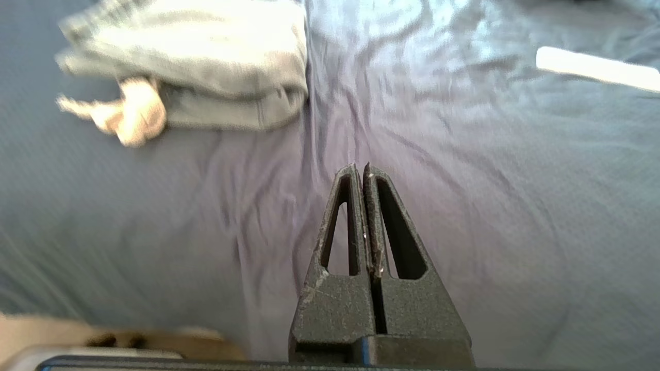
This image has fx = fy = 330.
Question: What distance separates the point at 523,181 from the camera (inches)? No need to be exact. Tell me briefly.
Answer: Looks like 14 in.

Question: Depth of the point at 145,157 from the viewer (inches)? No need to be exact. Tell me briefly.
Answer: It's roughly 15 in from the lens.

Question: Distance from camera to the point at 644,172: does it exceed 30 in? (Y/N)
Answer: N

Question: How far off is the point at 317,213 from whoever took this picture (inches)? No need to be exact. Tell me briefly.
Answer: Approximately 13 in.

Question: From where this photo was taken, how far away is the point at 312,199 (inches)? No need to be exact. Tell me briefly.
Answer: Looks like 13 in.

